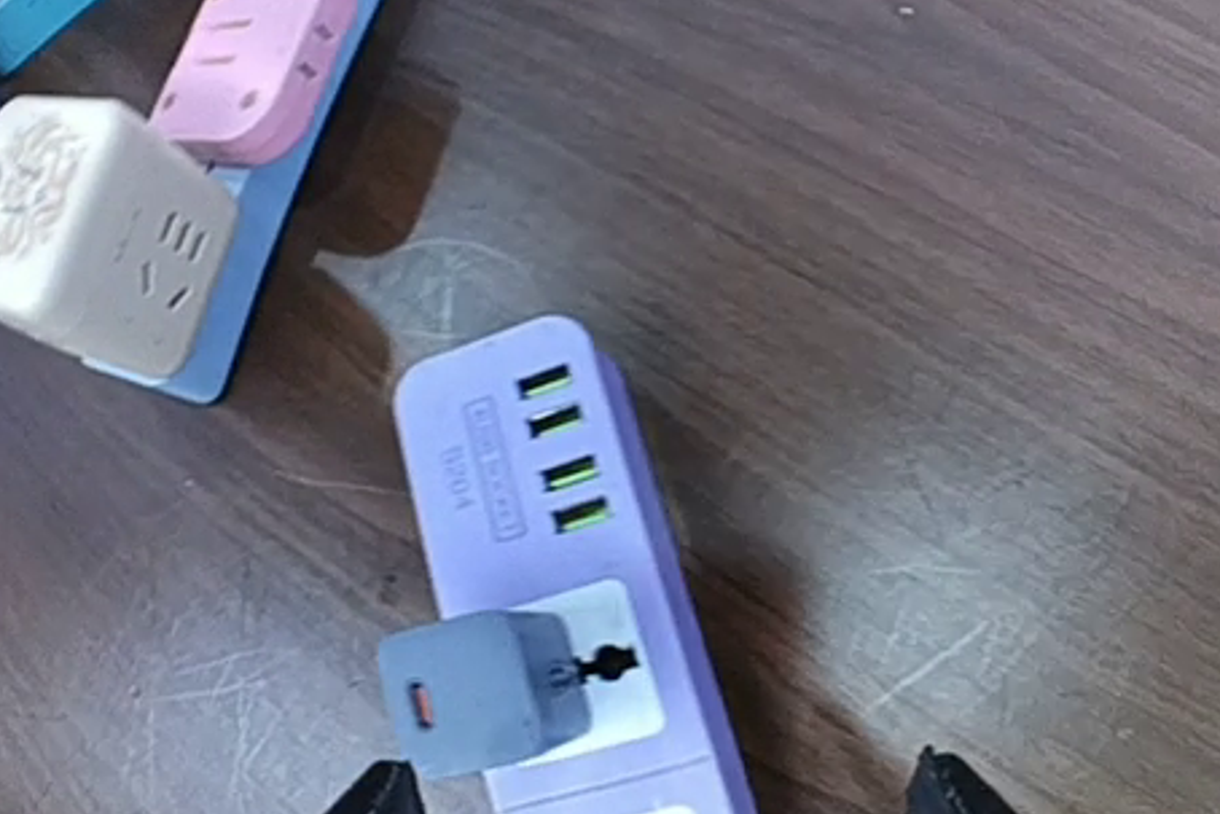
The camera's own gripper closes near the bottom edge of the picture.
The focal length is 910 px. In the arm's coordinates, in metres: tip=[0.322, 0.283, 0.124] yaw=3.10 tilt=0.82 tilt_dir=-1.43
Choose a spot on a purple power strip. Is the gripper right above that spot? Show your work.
Purple power strip: pixel (509, 544)
Spot straight below the gripper: (758, 741)
Offset right in the picture: about -0.048 m
Offset up in the picture: about 0.045 m
Picture right, in the arm's axes = (cos(yaw), sin(yaw)) = (cos(3.10), sin(3.10)) = (-0.999, 0.042)
Picture up, in the arm's axes = (-sin(yaw), cos(yaw)) = (-0.042, -0.999)
Move = offset right * picture right + offset up * picture up = -0.048 * (-0.999, 0.042) + 0.045 * (-0.042, -0.999) = (0.046, -0.047) m
Goal = tip + move = (0.322, 0.283) + (0.046, -0.047) = (0.368, 0.236) m
Length of the move = sqrt(0.046^2 + (-0.047)^2) = 0.066 m
Lined up (within 0.02 m)? 0.066 >= 0.02, so no
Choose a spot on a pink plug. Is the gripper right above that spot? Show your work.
Pink plug: pixel (245, 87)
Spot straight below the gripper: (758, 741)
Offset right in the picture: about -0.124 m
Offset up in the picture: about 0.164 m
Picture right, in the arm's axes = (cos(yaw), sin(yaw)) = (cos(3.10), sin(3.10)) = (-0.999, 0.042)
Picture up, in the arm's axes = (-sin(yaw), cos(yaw)) = (-0.042, -0.999)
Move = offset right * picture right + offset up * picture up = -0.124 * (-0.999, 0.042) + 0.164 * (-0.042, -0.999) = (0.117, -0.169) m
Goal = tip + move = (0.322, 0.283) + (0.117, -0.169) = (0.439, 0.114) m
Length of the move = sqrt(0.117^2 + (-0.169)^2) = 0.206 m
Lined up (within 0.02 m)? 0.206 >= 0.02, so no
